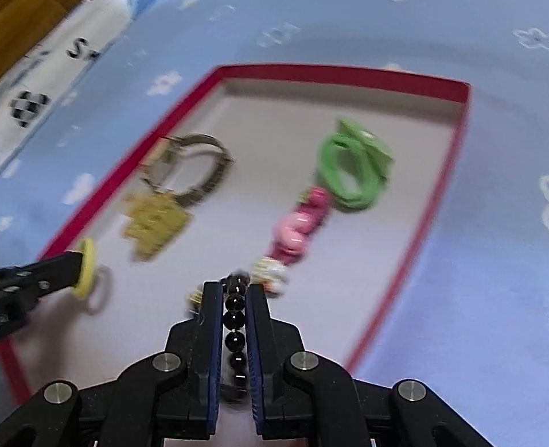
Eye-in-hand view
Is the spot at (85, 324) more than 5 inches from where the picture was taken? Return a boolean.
True

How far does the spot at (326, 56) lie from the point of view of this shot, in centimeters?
26.5 centimeters.

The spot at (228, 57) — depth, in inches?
It's roughly 12.8 inches from the lens.

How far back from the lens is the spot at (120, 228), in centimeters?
Somewhere near 23.7 centimeters.

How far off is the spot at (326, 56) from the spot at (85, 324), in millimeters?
Roughly 269 millimeters in a straight line.

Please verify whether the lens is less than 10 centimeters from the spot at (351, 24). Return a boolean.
False

